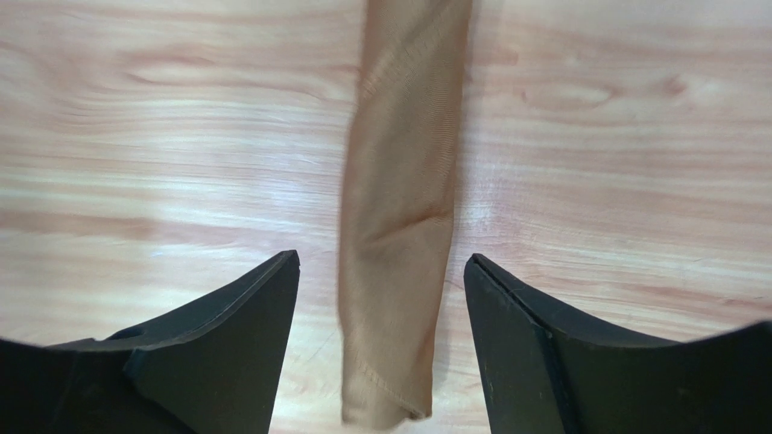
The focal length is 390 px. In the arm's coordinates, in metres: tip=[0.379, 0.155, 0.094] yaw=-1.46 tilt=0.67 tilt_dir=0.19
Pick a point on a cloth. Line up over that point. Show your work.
Cloth: pixel (403, 137)
Spot straight below the gripper: (386, 231)
Gap right in the picture ≈ 0.008 m
Gap up in the picture ≈ 0.045 m
Picture right, in the arm's axes = (cos(yaw), sin(yaw)) = (cos(-1.46), sin(-1.46)) = (0.111, -0.994)
Picture up, in the arm's axes = (-sin(yaw), cos(yaw)) = (0.994, 0.111)
Move = gap right * picture right + gap up * picture up = 0.008 * (0.111, -0.994) + 0.045 * (0.994, 0.111) = (0.046, -0.003) m
Target = tip + move = (0.379, 0.155) + (0.046, -0.003) = (0.425, 0.152) m
Distance to move = sqrt(0.046^2 + (-0.003)^2) = 0.046 m
Already lined up (within 0.02 m)? 0.046 >= 0.02, so no
